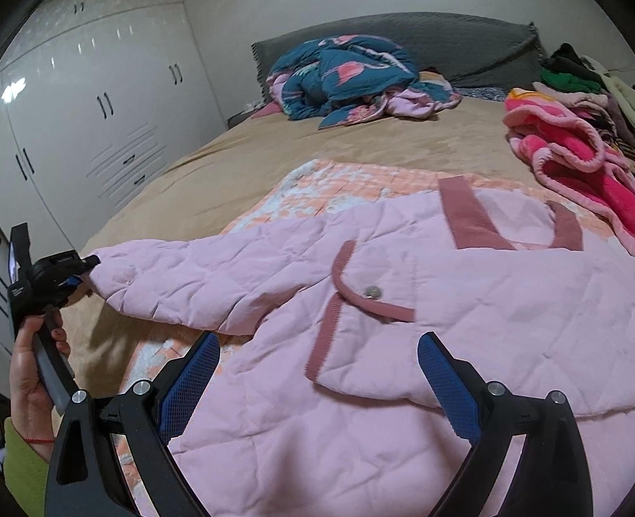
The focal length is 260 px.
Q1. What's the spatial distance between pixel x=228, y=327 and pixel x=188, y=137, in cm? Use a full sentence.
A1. A straight line from pixel x=228, y=327 to pixel x=188, y=137 would be 244.9 cm long.

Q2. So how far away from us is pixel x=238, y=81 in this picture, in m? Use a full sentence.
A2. The estimated depth of pixel x=238, y=81 from the camera is 1.946 m.

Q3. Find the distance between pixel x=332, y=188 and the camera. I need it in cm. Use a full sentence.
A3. The camera sees pixel x=332, y=188 at a depth of 46.4 cm.

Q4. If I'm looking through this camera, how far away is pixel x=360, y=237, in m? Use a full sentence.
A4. The distance from the camera to pixel x=360, y=237 is 0.297 m.

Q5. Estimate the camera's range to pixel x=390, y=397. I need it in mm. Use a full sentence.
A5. The camera sees pixel x=390, y=397 at a depth of 149 mm.

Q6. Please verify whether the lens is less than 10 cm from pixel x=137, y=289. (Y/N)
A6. N.

